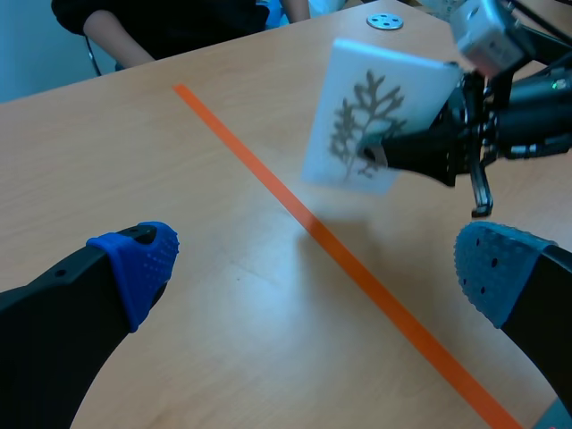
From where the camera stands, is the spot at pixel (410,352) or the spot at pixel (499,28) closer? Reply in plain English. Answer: Closer: the spot at pixel (499,28)
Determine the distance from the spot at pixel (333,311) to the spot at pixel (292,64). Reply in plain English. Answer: Around 0.453 m, point to point.
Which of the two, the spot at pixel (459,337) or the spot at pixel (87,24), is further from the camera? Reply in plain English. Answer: Farther: the spot at pixel (87,24)
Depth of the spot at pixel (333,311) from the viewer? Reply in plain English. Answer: The camera is 0.325 m from the spot at pixel (333,311).
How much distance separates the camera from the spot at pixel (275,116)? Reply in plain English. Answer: 0.510 m or so.
